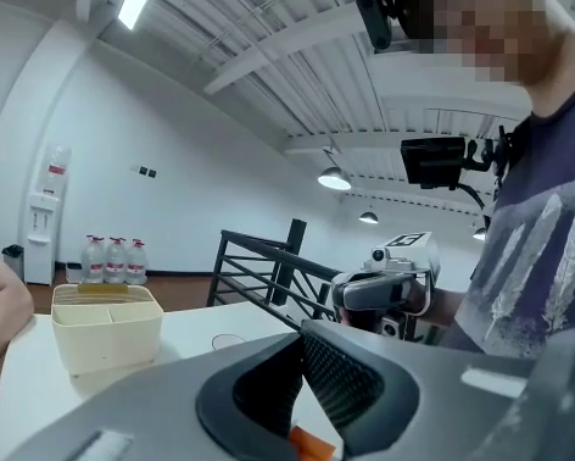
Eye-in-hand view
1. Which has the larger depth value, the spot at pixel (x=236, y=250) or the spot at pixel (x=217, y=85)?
the spot at pixel (x=236, y=250)
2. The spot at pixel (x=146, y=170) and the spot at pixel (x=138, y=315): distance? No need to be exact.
2.1 m
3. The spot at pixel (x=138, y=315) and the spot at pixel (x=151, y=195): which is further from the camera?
the spot at pixel (x=151, y=195)
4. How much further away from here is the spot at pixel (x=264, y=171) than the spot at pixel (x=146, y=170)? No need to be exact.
1.2 m
